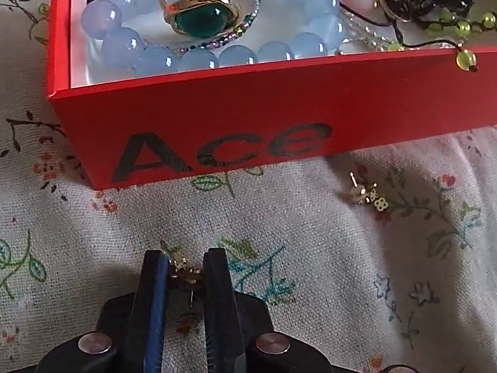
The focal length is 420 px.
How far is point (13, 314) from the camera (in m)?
0.113
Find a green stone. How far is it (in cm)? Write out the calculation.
Pixel: (208, 19)
Edge pixels: (182, 31), (229, 10)
Span in the image = √((229 - 182)² + (31 - 10)²) = 51 px
Real span ≈ 1.5 cm
Distance from the camera = focal length × real span / span in the image = 420 × 1.5 / 51 = 12.4 cm
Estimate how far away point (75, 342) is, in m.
0.078
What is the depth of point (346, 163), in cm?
14.7
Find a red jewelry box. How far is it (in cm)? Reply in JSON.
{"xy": [186, 123], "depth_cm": 11.0}
